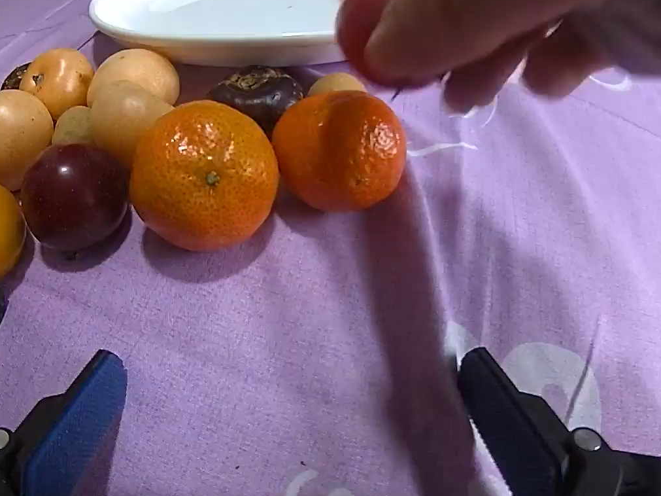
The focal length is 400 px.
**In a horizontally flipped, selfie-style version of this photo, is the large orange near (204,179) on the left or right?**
right

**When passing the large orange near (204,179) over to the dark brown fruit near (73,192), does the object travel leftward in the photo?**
yes

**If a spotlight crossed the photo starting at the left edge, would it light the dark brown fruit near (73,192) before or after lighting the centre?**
before

